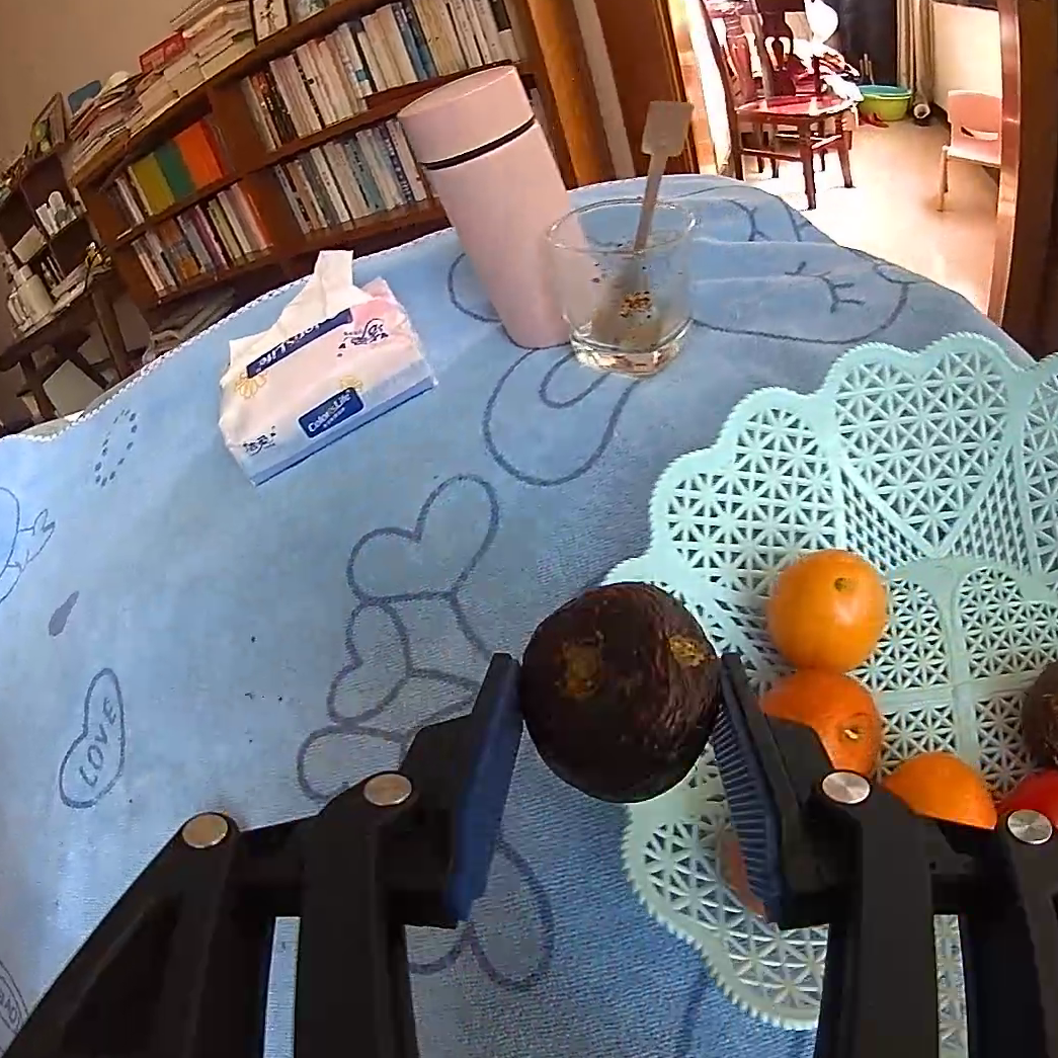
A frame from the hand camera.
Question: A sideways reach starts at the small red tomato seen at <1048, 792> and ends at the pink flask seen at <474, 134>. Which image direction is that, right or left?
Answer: left

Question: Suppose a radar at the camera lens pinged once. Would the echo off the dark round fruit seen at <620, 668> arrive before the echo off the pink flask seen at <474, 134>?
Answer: yes

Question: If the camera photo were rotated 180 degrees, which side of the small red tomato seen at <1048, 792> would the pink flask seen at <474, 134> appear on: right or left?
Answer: right

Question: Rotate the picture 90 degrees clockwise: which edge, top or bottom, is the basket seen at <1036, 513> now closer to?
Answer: bottom

